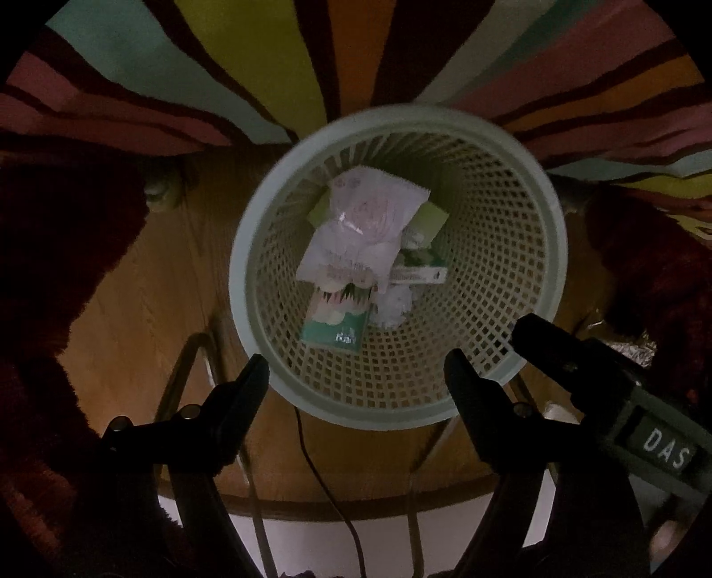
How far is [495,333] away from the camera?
243mm

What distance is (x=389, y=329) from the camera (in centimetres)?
31.2

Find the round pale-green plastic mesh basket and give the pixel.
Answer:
(524,249)

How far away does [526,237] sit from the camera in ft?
0.648

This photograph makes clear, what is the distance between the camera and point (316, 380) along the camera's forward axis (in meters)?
0.221

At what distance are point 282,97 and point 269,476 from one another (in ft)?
2.642

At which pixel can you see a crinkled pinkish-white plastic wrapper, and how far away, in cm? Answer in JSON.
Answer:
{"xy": [356, 227], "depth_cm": 23.0}

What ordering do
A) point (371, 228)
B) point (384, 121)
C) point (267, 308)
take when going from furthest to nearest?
point (371, 228) → point (267, 308) → point (384, 121)

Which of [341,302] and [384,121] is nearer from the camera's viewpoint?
[384,121]

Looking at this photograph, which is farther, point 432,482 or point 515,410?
point 432,482

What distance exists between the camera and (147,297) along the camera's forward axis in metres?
0.381

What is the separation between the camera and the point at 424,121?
125 millimetres

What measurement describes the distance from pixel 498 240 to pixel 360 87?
20.4 centimetres

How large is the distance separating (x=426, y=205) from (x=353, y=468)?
644mm

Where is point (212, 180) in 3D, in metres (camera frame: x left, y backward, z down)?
(0.204, -0.331, -0.156)

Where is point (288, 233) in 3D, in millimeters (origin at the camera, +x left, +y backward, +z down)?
(55, -218, -46)

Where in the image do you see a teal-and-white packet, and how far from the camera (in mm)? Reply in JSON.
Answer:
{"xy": [335, 323], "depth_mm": 226}

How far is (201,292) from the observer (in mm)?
392

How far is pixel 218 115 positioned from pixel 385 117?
0.293ft

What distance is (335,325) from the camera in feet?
0.742
